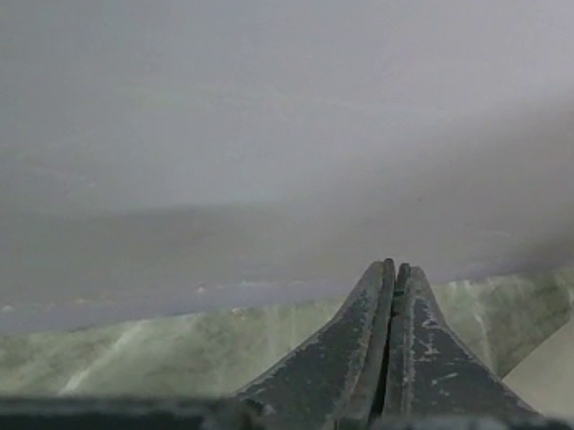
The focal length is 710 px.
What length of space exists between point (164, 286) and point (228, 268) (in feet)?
0.07

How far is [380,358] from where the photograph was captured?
0.09m

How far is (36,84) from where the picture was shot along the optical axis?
0.494 feet

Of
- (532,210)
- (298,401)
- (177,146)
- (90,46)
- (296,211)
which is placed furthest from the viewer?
(532,210)

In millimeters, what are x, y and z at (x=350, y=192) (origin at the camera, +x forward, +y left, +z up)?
(228, -21, 7)

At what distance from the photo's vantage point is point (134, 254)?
0.22m

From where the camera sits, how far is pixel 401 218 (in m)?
0.26

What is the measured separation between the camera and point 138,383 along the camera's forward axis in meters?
0.25

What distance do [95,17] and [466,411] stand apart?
103 millimetres

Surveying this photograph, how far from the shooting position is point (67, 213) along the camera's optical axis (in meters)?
0.20

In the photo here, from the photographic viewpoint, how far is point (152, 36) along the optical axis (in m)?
0.15

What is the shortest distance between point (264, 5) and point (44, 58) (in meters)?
0.04

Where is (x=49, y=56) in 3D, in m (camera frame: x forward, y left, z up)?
(0.145, 0.044, 0.030)

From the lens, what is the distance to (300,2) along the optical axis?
14.7cm

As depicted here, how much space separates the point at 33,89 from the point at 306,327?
162mm

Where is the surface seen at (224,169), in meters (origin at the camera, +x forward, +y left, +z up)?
(0.196, 0.016, 0.012)

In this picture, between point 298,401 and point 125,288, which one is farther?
point 125,288

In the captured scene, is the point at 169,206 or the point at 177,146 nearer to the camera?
the point at 177,146

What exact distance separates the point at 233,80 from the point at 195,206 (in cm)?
5.5

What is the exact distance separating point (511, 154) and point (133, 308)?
5.46 inches

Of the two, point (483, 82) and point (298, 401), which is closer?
point (298, 401)

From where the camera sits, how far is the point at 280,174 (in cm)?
20.7

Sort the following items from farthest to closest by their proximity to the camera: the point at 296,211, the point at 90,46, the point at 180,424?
1. the point at 296,211
2. the point at 90,46
3. the point at 180,424
